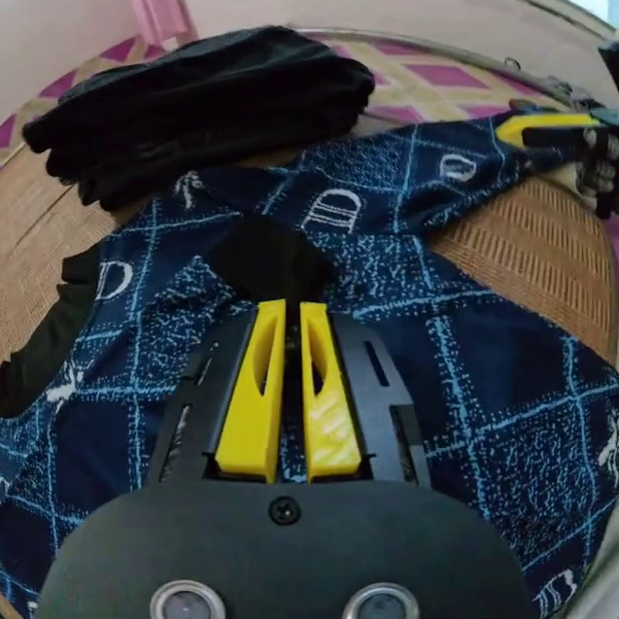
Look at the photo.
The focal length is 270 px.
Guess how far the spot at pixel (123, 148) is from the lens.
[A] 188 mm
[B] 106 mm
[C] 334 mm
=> [A] 188 mm
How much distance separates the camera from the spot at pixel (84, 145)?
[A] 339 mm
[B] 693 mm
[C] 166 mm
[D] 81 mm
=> [C] 166 mm
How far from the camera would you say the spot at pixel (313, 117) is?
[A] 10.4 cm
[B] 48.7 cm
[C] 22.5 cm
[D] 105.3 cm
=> [C] 22.5 cm
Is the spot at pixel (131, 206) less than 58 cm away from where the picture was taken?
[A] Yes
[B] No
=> [A] Yes
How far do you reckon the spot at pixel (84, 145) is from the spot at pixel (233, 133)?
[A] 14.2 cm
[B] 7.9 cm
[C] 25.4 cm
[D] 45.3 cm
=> [A] 14.2 cm
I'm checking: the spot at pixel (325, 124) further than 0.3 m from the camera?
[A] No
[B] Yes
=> [A] No
